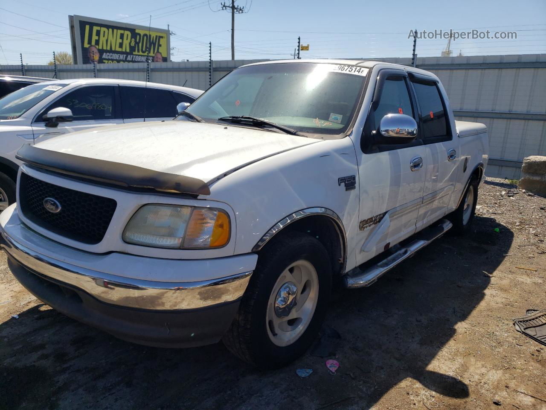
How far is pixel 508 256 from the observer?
4.98 m

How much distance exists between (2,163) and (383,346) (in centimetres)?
450

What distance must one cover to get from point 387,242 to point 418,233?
122 cm

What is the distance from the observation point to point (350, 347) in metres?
2.92

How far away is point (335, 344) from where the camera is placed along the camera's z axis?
9.66 feet

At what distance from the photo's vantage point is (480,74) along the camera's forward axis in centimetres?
1048

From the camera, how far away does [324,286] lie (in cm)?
276

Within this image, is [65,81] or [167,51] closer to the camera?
[65,81]

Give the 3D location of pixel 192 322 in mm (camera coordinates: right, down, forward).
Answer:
(-393, 569, 2021)

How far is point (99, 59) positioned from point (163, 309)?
1555 inches

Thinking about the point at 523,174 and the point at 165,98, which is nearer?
the point at 165,98

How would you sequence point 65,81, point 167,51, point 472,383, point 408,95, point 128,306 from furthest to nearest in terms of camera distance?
point 167,51 > point 65,81 > point 408,95 > point 472,383 > point 128,306

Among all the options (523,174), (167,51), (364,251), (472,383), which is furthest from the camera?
(167,51)

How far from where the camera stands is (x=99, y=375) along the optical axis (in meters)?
2.51

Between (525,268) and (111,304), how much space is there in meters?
4.45

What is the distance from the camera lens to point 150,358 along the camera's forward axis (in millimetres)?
2703

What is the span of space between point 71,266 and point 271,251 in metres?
1.02

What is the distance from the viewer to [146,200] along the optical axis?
6.58ft

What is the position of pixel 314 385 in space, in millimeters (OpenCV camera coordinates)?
(246, 1081, 2488)

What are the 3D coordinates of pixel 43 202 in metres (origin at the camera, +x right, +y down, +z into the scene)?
(-1.32, -0.01, 2.39)

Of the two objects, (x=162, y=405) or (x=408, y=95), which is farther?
(x=408, y=95)

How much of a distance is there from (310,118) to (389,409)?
1.94m

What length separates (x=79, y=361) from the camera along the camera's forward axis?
2.64 meters
